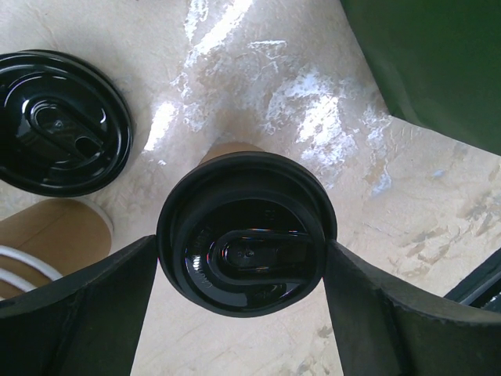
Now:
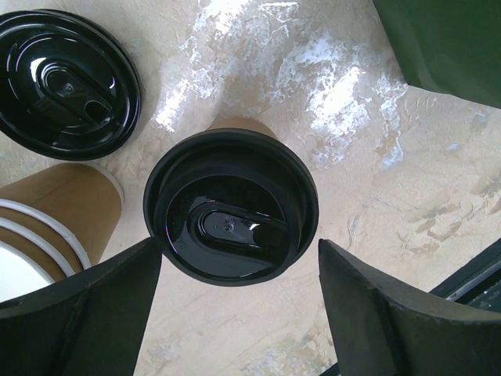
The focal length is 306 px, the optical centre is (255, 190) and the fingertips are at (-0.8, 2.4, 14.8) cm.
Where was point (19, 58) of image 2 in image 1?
[8, 97]
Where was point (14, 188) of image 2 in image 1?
[1, 229]
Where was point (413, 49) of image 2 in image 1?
[397, 85]
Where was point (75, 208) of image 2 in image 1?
[64, 248]
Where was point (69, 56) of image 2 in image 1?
[59, 94]
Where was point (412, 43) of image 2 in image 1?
[396, 80]
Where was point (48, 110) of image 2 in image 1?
[34, 145]
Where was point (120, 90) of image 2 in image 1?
[111, 125]
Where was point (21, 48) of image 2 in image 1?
[10, 87]
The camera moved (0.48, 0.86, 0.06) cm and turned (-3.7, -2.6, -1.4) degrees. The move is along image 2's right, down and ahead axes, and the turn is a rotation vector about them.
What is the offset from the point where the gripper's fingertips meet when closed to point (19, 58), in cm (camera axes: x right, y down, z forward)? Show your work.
Match in image 1: (8, 97)
Lens distortion: small
Without the rotation = (8, 97) rotated by (3.7, 2.6, 1.4) degrees = (28, 73)
Shift in y = 73 - 58 = 15 px
Pixels from centre = 73 - 190 = -117 px
Depth = (focal length * move down - pixels from centre * move ahead) / shift = (306 * 0.86 - (-117) * 0.06) / 15 = (263.16 - (-7.02)) / 15 = 270.18 / 15 = 18.0 cm
Right of the camera ~ -14.0 cm
Down from the camera ~ -7.9 cm
From the fingertips = (right, down, depth) - fingertips = (-14.0, -7.9, 18.0) - (-0.8, 2.4, 14.8) = (-13.2, -10.3, 3.2) cm
Between the fingers? no
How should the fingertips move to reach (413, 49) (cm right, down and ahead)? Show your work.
Match in image 1: (397, 85)
Lens distortion: small
Without the rotation = (397, 85) rotated by (3.7, 2.6, 1.4) degrees = (421, 64)
Shift in y = 64 - 49 = 15 px
Pixels from centre = 64 - 190 = -126 px
Depth = (focal length * move down - pixels from centre * move ahead) / shift = (306 * 0.86 - (-126) * 0.06) / 15 = (263.16 - (-7.56)) / 15 = 270.72 / 15 = 18.0 cm
Right of the camera ~ 9.4 cm
Down from the camera ~ -8.4 cm
From the fingertips = (right, down, depth) - fingertips = (9.4, -8.4, 18.0) - (-0.8, 2.4, 14.8) = (10.2, -10.8, 3.2) cm
Between the fingers? no
